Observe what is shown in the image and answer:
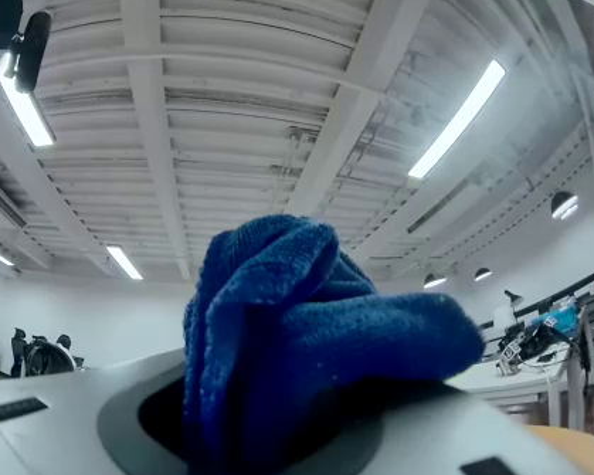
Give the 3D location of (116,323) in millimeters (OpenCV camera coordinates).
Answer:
(-2942, 1519, 2662)

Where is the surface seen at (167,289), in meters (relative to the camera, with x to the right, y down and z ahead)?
(-2.263, 0.969, 3.315)

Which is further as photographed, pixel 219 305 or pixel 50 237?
pixel 50 237

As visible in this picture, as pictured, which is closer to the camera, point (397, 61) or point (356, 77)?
point (397, 61)

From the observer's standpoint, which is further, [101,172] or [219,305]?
[101,172]

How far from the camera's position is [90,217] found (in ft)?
7.130

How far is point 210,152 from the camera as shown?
1.858m

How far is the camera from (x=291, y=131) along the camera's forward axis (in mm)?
1871

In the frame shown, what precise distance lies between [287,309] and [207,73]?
180.3 cm

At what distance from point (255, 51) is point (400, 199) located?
2.663 m

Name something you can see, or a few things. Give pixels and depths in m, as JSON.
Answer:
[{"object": "cloth", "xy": [294, 325], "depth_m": 0.069}]

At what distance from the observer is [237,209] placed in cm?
267.4

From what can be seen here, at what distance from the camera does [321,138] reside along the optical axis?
6.280 feet

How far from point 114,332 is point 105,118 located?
330.4 cm

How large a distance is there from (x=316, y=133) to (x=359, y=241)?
2526 millimetres

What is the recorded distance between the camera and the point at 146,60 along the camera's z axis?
2.892 feet

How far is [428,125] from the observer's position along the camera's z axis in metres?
2.041

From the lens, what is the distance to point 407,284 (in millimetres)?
4752
